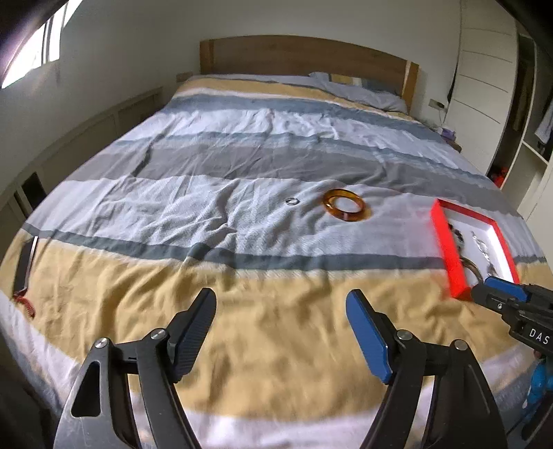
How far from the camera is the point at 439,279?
0.829 ft

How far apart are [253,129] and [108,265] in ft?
1.80

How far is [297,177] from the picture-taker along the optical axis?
403 millimetres

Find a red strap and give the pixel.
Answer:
(26, 305)

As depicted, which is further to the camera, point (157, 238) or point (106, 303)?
point (157, 238)

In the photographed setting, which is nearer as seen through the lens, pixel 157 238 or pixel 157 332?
pixel 157 332

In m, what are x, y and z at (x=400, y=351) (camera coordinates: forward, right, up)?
(0.062, 0.044, -0.043)

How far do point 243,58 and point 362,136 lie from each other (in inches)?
53.67

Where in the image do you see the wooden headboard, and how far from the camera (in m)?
(303, 55), 1.225 m

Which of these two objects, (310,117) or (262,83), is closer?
(310,117)

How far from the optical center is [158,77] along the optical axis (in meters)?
1.31

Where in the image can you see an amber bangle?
(346, 208)

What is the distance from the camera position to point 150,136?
22.30 inches

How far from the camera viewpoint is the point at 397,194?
402 millimetres

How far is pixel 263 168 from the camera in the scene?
0.42m

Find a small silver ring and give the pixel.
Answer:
(292, 201)

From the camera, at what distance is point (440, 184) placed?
0.46 meters

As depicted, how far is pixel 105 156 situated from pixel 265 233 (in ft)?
2.07

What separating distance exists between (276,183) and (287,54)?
1.57 meters

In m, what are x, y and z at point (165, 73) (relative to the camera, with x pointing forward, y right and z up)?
(1.322, -1.075, 1.509)

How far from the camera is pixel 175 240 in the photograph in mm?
271
